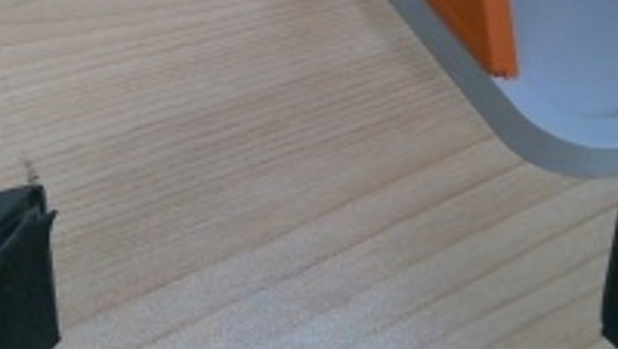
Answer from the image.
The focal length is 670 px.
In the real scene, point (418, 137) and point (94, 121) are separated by 8.5 centimetres, point to point.
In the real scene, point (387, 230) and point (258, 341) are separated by 4.1 centimetres, point to point.
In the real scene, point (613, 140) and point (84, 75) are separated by 13.7 centimetres, point to point.
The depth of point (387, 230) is 16.1 centimetres.
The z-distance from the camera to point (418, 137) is 17.7 centimetres.
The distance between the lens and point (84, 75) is 18.3 centimetres.
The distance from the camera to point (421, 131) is 17.8 centimetres.
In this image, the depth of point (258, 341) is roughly 14.4 centimetres.
